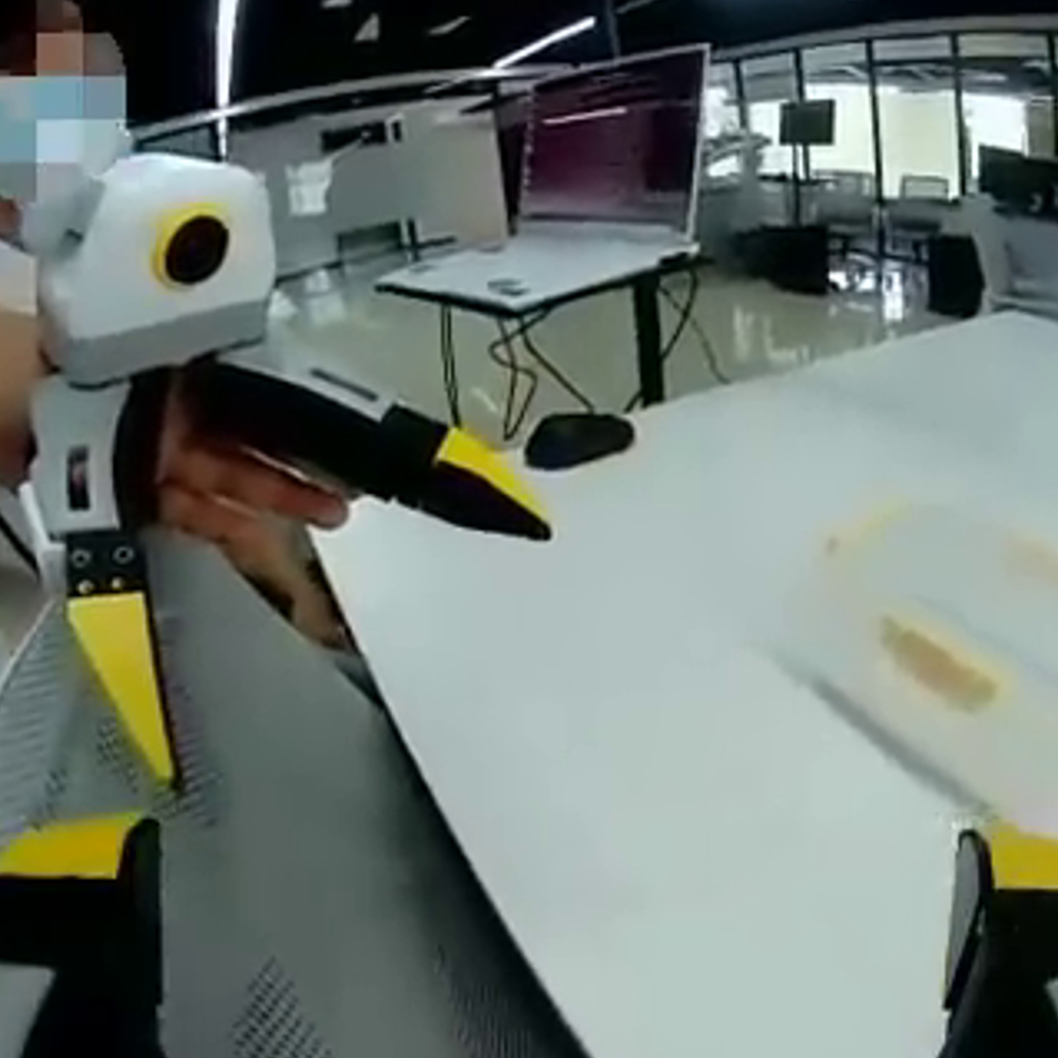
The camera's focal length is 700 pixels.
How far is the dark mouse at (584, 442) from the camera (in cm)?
64.5
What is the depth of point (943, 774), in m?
0.264
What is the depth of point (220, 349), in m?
0.226
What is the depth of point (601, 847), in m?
0.267
